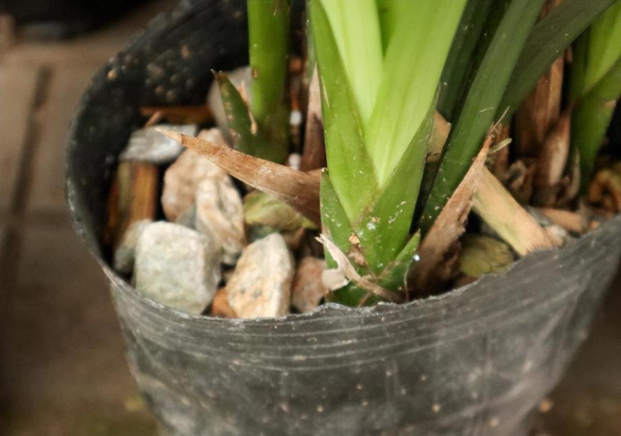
To fit around the speckled stone at (177, 266), the fingers should spread 3.0 centimetres.
The longest measurement of the dried leaf sheath at (262, 174) is around 5.6 centimetres.
The straight-line distance between the dried leaf sheath at (262, 174) and the speckled stone at (177, 266) is 5.9 centimetres.
From where the picture was taken, the speckled stone at (177, 266) is about 35.5 centimetres away.
